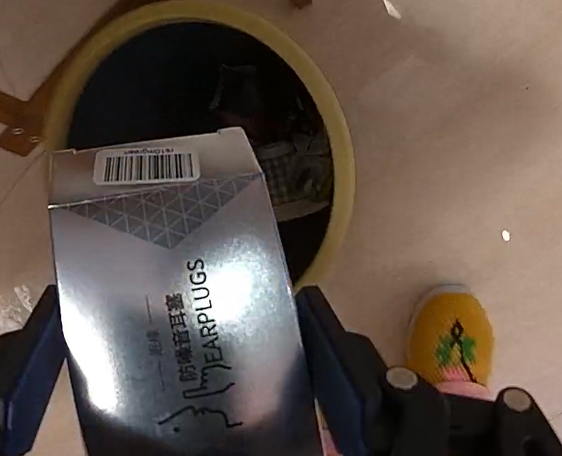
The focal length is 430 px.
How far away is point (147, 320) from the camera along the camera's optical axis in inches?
4.02

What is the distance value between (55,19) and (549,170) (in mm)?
716

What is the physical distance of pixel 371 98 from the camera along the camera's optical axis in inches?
18.07

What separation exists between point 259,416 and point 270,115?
0.384 m

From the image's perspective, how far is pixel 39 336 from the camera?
0.086 meters

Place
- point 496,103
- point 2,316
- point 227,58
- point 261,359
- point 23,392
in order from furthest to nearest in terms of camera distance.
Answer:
point 2,316
point 496,103
point 227,58
point 261,359
point 23,392

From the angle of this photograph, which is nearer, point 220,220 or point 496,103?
point 220,220

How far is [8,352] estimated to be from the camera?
7.7 centimetres

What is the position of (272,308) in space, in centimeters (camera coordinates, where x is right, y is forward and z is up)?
(-0.2, 10.9, -2.1)

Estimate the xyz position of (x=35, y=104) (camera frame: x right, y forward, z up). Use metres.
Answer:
(-0.255, 0.379, 0.128)

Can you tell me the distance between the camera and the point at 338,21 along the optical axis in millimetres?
444

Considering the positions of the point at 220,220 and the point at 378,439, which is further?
the point at 220,220

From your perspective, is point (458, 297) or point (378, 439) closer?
point (378, 439)

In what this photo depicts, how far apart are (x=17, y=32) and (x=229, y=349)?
705mm

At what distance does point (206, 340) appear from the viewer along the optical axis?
0.338 feet

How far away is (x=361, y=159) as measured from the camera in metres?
0.478

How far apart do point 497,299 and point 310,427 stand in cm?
46.3

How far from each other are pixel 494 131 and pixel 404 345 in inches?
10.93

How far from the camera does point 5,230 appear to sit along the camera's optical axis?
0.660 m

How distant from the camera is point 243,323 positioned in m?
0.106

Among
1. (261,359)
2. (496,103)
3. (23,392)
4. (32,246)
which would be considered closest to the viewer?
(23,392)

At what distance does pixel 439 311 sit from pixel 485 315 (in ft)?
0.195

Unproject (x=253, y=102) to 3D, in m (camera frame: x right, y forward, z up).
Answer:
(-0.027, 0.440, 0.133)
